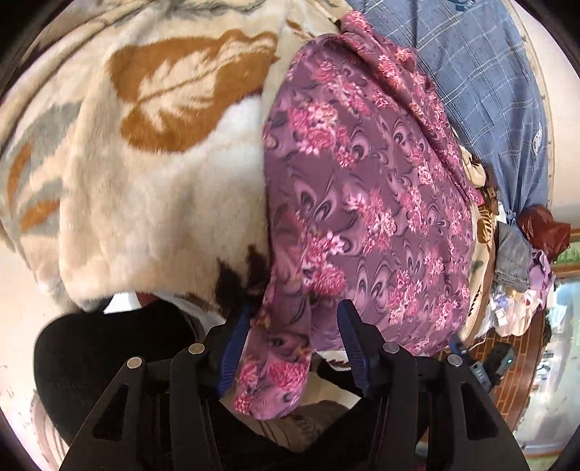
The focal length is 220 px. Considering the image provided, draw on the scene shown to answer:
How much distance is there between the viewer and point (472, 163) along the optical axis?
0.498 meters

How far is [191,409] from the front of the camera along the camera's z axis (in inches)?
1.88

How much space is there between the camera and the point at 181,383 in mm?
57

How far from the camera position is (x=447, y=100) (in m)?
0.385

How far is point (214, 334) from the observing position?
0.088 m
